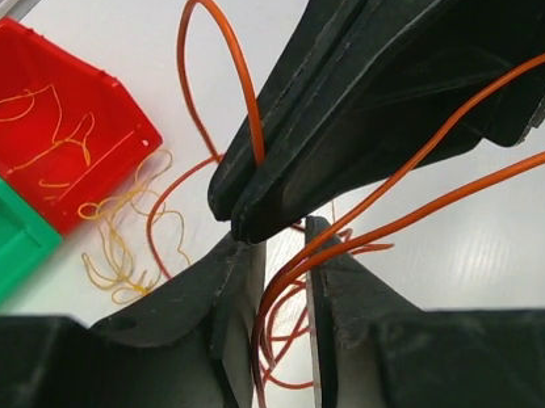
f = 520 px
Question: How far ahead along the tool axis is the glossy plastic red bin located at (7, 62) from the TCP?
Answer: 29.8 centimetres.

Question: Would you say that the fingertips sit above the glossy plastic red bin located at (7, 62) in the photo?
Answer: No.

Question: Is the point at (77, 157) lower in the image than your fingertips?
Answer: No.

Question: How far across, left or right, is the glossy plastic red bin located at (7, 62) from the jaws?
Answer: 27.3 centimetres left.

